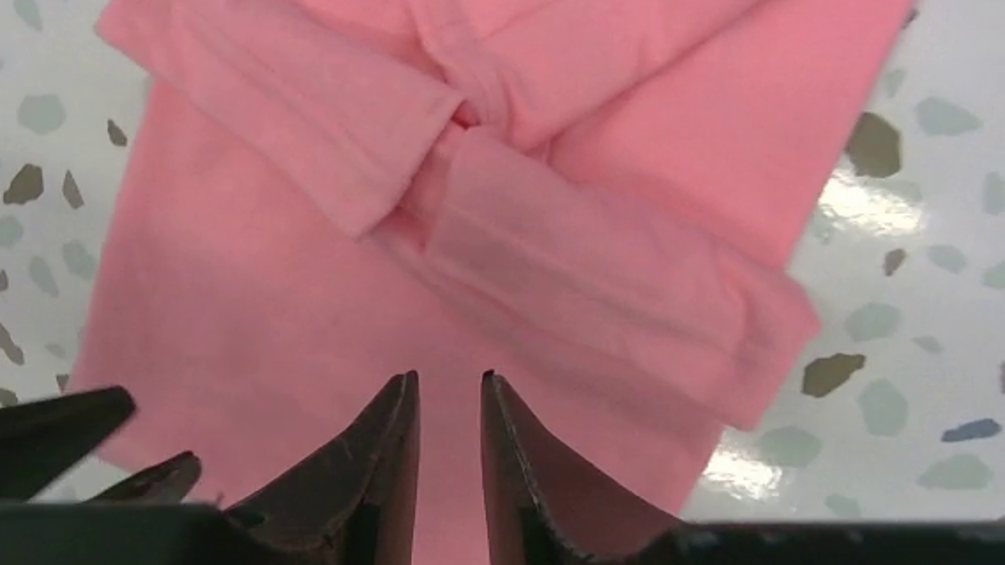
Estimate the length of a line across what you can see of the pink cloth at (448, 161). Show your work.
True size ≈ 20.7 cm
Edges: (105, 39), (794, 284)
Apparent size = √((794 - 105)² + (284 - 39)²) = 731 px
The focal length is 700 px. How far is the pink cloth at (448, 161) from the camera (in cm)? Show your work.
Depth = focal length · true size / apparent size = 700 · 20.7 / 731 = 19.8 cm
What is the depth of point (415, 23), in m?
0.218
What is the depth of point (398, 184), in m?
0.186
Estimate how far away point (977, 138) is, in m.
0.198
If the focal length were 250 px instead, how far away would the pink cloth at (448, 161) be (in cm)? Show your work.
Depth = focal length · true size / apparent size = 250 · 20.7 / 731 = 7.1 cm
